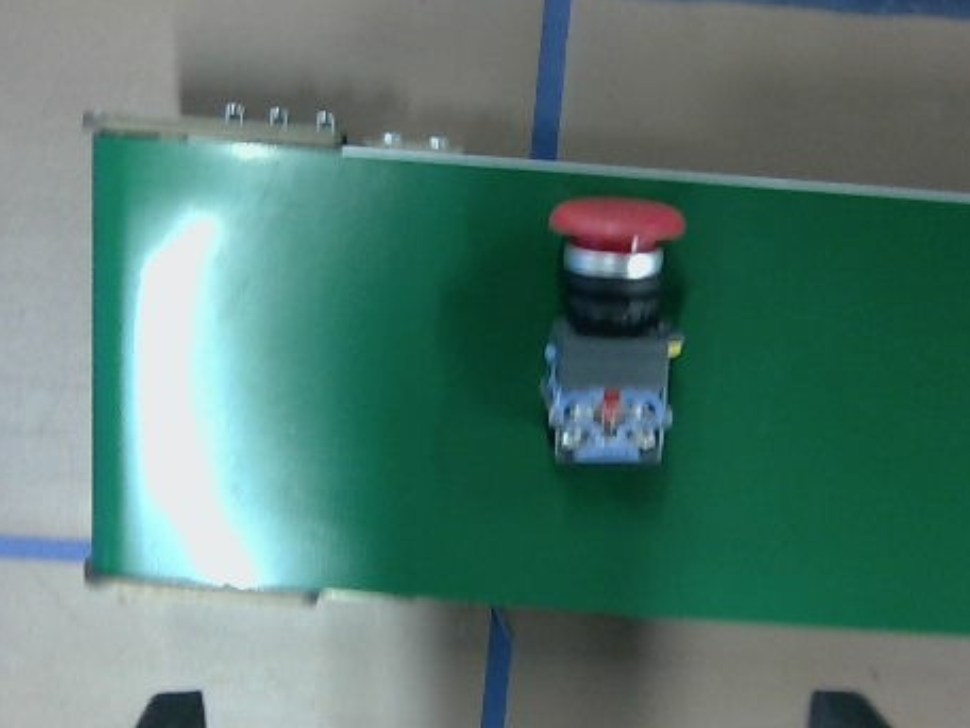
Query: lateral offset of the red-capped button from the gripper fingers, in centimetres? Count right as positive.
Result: 3.4
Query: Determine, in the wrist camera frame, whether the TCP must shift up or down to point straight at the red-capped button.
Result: up
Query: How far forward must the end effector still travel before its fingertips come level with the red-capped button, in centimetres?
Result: 14.9
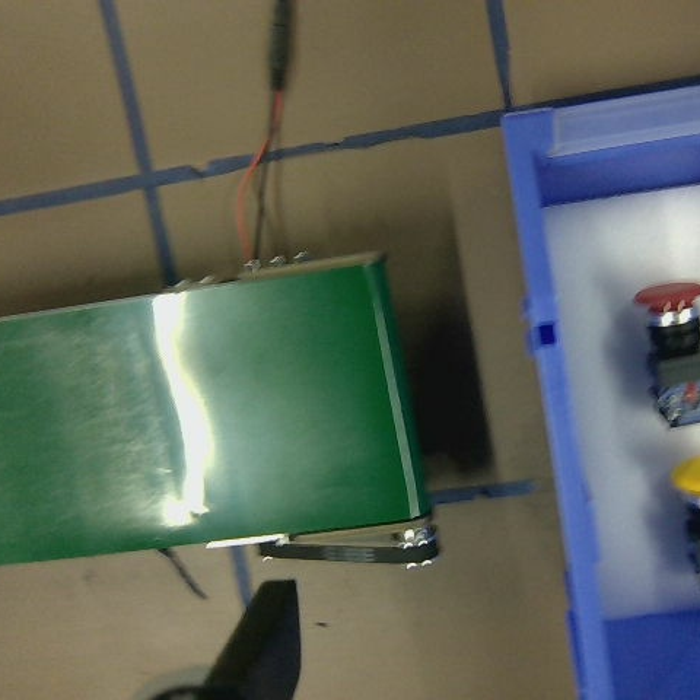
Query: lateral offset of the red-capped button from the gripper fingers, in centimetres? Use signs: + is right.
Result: 10.9
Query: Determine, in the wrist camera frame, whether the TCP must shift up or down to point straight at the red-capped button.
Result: up
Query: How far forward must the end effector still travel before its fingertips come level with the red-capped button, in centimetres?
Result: 21.5
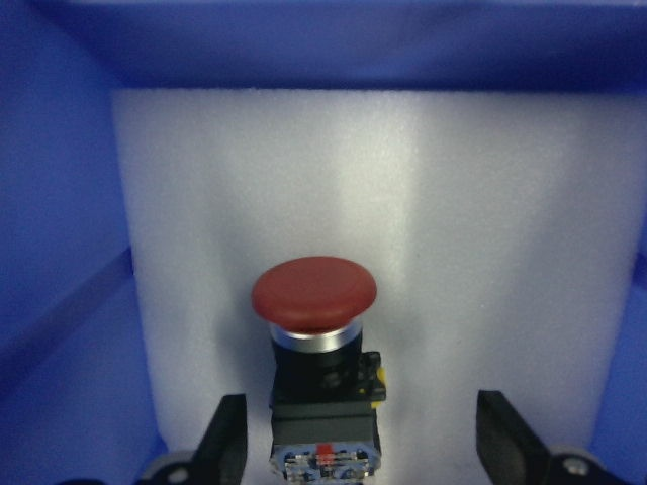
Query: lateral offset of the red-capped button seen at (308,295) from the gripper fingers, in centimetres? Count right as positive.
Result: -1.7
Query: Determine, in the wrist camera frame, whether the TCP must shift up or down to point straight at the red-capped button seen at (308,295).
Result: up
